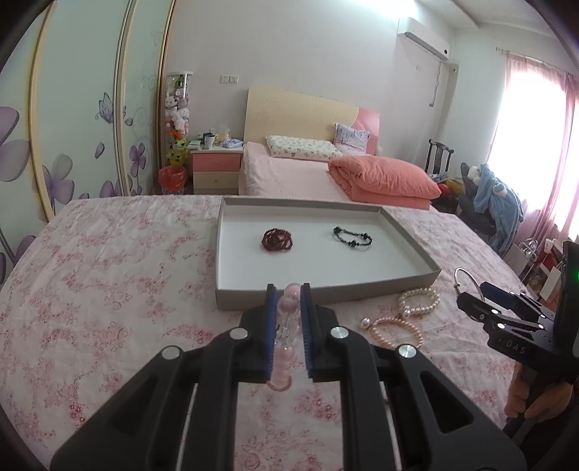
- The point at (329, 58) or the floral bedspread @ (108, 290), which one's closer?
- The floral bedspread @ (108, 290)
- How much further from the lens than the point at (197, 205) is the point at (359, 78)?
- Roughly 1.50 m
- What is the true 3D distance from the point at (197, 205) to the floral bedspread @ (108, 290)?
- Roughly 0.24 m
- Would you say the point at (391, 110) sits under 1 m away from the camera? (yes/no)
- No
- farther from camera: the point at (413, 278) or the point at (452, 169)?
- The point at (452, 169)
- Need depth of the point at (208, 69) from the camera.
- Roughly 1.57 m
